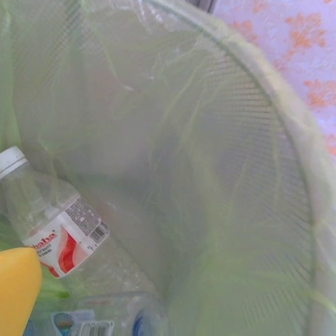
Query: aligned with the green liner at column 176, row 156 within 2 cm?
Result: no
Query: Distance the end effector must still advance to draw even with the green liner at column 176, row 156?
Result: approximately 0.152 m
